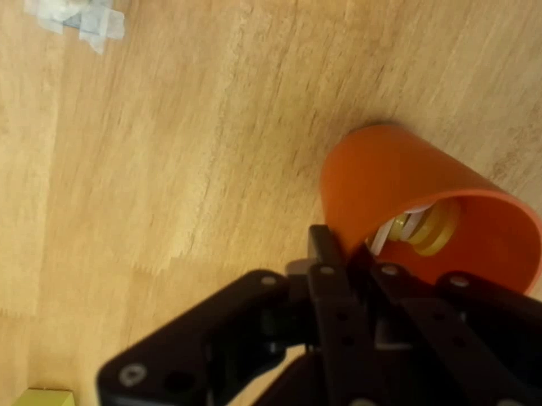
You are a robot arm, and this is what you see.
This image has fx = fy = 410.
In camera coordinates, point 313,60 has a depth of 0.205 m.
Of point 74,305 and point 332,123, the lower depth value goes to point 332,123.
The estimated distance from point 313,60 to point 109,170 is 0.124 m.
From the lens, point 135,273 is about 0.256 m away.
Point 74,305 lies at a distance from point 135,273 of about 0.051 m.
Taking depth into account, point 300,86 and point 332,123 are 0.026 m apart.
